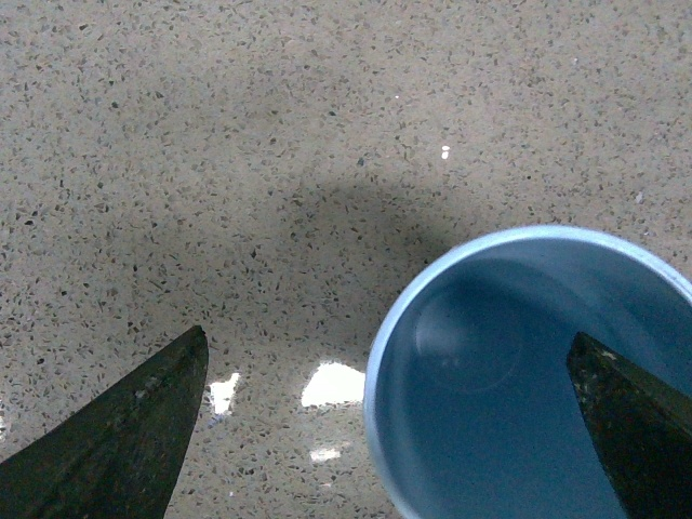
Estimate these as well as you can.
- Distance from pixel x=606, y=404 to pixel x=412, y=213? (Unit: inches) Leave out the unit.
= 4.9
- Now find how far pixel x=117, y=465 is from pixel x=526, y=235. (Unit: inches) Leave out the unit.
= 3.4
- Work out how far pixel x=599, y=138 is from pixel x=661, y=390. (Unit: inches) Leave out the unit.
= 6.7
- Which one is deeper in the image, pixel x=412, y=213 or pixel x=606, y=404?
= pixel x=412, y=213
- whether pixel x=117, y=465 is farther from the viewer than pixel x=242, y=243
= Nope
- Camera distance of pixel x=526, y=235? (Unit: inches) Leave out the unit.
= 3.5
